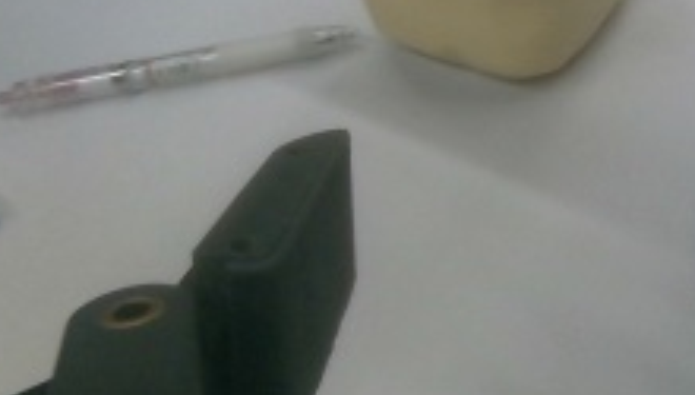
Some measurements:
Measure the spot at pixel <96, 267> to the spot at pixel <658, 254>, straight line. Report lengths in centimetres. 16.9 cm.
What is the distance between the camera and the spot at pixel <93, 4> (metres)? 0.339 m.
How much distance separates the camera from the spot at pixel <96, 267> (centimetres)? 23.3 cm.
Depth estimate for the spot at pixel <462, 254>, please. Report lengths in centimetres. 19.4 cm.
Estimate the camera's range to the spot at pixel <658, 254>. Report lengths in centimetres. 17.4 cm.
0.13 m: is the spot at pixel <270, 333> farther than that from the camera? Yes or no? No.
